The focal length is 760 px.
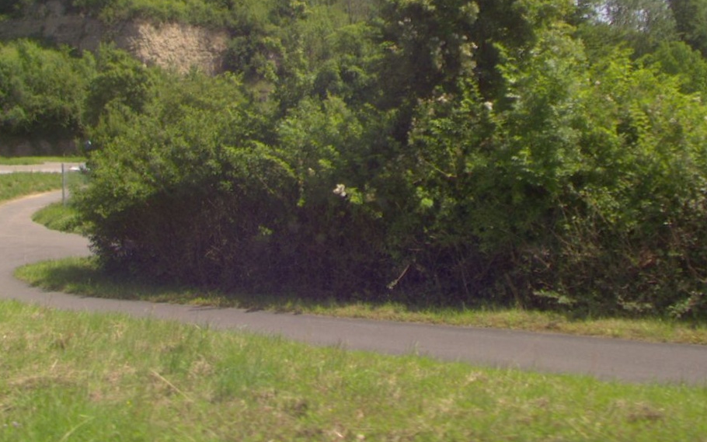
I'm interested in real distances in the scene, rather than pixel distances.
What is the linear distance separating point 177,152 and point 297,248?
3751 mm

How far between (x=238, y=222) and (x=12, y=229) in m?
17.4

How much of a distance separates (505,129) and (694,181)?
3.03 metres

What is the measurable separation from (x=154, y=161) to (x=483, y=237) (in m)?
8.25

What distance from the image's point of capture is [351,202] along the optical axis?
12.4 metres

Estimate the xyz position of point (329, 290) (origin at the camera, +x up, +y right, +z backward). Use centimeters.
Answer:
(-117, -45, -1349)

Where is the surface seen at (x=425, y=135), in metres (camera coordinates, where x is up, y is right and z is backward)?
(1.47, 1.26, -13.76)

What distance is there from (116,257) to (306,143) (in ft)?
21.4

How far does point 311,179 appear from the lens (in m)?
13.7

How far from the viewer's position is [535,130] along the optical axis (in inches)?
466

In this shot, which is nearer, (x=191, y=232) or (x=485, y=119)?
(x=485, y=119)

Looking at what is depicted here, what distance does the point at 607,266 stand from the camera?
11696 millimetres

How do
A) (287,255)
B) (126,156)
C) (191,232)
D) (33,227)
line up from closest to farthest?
(287,255), (191,232), (126,156), (33,227)

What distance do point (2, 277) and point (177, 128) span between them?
6454 mm

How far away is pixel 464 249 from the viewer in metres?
12.7

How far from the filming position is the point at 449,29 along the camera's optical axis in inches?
506

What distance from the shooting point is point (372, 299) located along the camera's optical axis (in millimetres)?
13142

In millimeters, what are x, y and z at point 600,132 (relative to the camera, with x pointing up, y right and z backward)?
(1287, 3657, -11814)

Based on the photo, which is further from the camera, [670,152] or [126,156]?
[126,156]

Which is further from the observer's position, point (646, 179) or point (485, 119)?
point (485, 119)

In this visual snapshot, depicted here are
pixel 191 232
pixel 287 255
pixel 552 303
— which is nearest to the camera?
pixel 552 303

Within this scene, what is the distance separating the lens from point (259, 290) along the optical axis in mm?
14237

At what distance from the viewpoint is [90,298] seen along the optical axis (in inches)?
598
